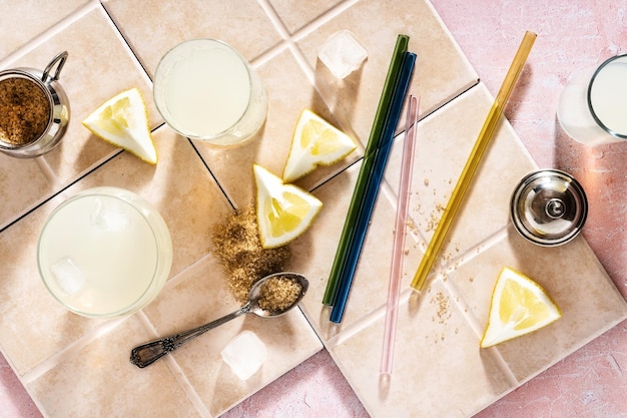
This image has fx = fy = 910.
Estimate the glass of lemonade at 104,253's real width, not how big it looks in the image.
approx. 0.084 m
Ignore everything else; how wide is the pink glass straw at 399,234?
approx. 0.007 m
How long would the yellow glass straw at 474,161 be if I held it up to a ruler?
approx. 0.199 m
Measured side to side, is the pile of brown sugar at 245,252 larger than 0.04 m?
yes
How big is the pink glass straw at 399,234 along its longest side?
approx. 0.199 m
